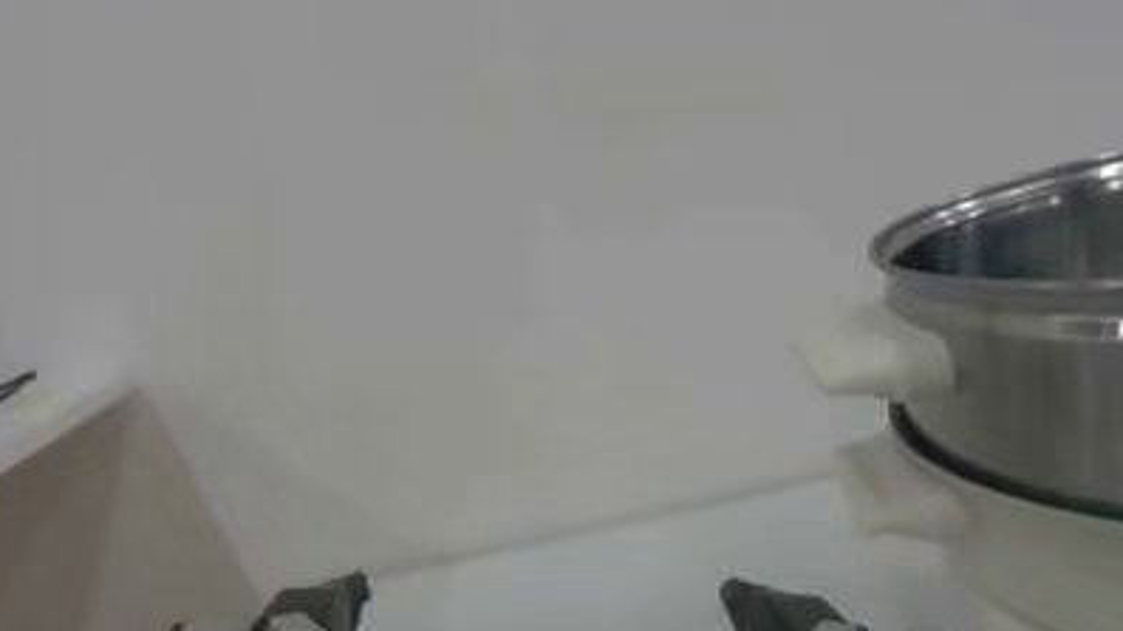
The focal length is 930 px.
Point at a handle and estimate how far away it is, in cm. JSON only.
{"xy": [881, 357], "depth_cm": 33.6}
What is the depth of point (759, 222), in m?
0.64
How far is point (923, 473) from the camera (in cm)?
35.2
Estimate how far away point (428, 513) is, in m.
0.71
